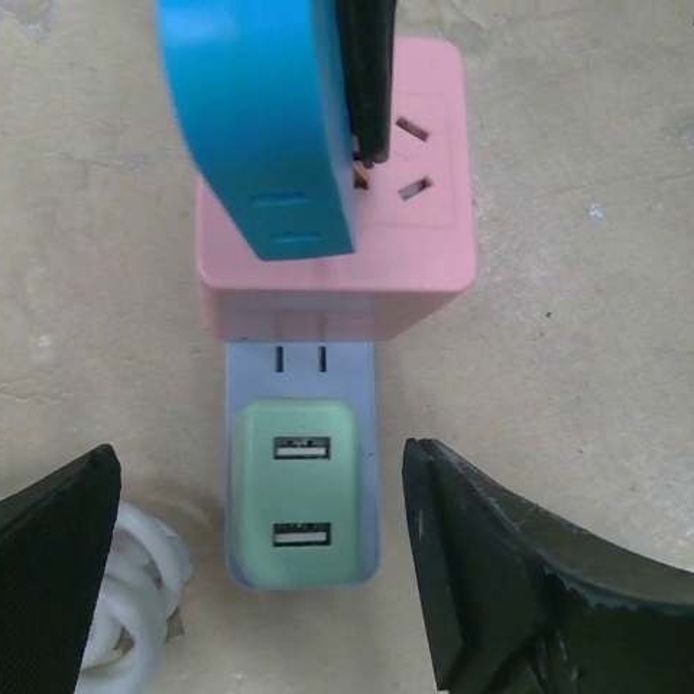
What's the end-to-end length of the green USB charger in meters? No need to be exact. About 0.04 meters.
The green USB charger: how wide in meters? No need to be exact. About 0.03 meters.
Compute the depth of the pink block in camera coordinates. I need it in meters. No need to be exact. About 0.13 meters.
